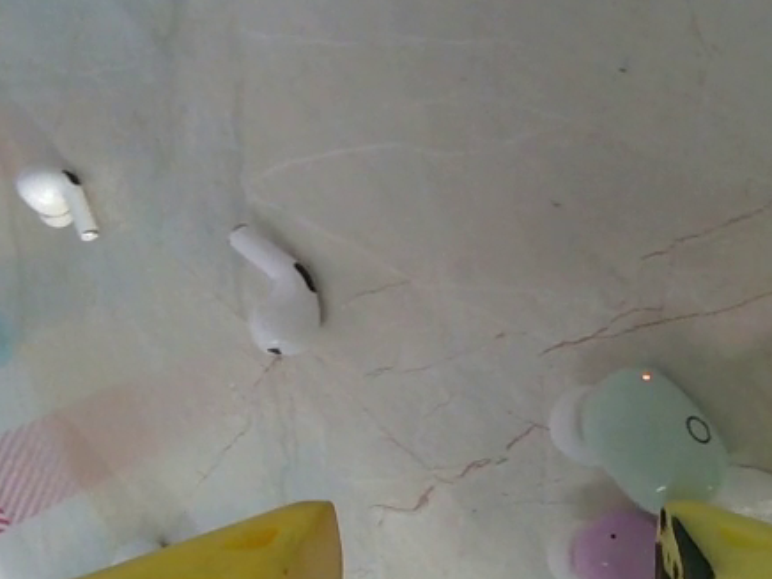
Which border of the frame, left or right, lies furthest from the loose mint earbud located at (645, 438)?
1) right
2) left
2
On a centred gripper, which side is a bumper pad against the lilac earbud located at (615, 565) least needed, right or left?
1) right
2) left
2
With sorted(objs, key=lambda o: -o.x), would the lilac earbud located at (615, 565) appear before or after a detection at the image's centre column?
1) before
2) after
1
